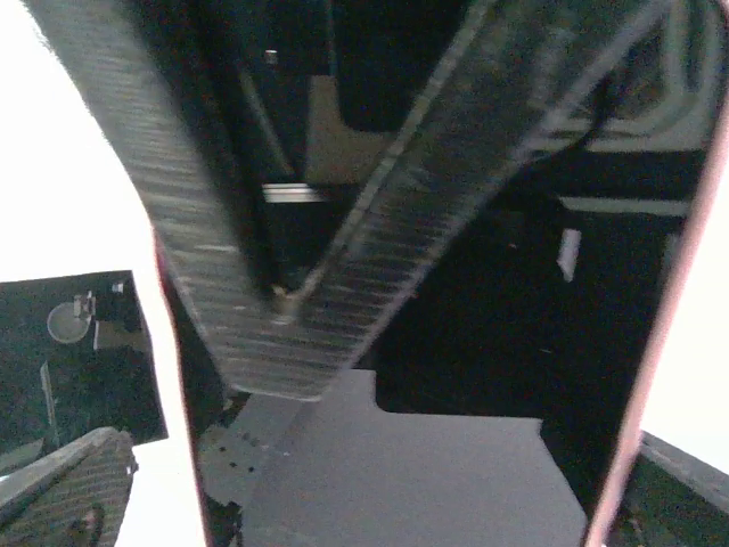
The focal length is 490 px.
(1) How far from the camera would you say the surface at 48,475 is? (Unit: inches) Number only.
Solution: 2.8
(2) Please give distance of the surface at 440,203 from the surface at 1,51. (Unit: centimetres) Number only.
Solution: 21.2
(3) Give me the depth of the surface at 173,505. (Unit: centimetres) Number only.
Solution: 20.1
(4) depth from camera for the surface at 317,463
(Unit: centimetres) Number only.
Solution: 22.9
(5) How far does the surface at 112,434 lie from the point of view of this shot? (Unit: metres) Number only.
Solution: 0.090
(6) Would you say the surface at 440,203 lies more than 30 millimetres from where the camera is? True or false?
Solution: True.
